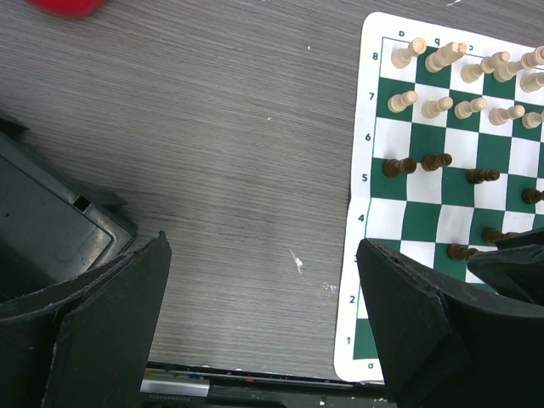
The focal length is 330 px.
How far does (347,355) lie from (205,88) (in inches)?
10.40

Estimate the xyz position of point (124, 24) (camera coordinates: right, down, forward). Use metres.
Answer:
(-0.117, -0.143, 0.261)

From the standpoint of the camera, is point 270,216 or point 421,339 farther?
point 270,216

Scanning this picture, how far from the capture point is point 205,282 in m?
0.277

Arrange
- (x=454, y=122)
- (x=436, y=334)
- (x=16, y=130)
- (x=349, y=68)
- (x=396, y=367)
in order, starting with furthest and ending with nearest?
(x=454, y=122)
(x=349, y=68)
(x=16, y=130)
(x=396, y=367)
(x=436, y=334)

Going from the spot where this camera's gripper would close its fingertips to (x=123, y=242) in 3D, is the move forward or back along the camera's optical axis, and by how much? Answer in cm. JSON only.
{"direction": "forward", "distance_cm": 4.2}

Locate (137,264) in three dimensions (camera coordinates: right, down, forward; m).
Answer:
(-0.045, 0.019, 0.109)

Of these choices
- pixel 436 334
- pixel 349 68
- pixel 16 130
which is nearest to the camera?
pixel 436 334

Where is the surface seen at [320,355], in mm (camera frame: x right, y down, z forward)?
(42, 134, 298)

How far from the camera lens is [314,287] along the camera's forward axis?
29.5 centimetres

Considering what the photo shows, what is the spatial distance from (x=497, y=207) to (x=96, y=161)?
0.369 m

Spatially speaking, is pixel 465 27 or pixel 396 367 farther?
pixel 465 27

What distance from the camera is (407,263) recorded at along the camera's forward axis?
0.352 ft

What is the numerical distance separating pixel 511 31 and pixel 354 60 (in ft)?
0.566

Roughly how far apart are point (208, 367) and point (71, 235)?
0.153m

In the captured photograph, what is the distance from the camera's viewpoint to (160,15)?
266mm

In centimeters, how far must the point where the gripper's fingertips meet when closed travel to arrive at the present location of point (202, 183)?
14.2

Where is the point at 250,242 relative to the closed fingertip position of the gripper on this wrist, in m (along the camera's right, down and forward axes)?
(-0.016, 0.013, 0.135)

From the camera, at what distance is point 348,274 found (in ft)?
0.984

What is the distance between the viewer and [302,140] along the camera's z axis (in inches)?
11.43

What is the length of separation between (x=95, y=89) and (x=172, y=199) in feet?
0.339

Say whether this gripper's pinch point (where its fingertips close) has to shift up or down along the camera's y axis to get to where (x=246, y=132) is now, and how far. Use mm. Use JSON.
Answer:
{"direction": "up", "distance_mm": 80}

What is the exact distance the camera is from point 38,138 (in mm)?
250

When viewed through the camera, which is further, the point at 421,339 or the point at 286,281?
the point at 286,281

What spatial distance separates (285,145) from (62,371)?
24.1cm

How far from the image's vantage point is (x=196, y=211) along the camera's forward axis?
0.275 m

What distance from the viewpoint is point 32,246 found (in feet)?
0.814
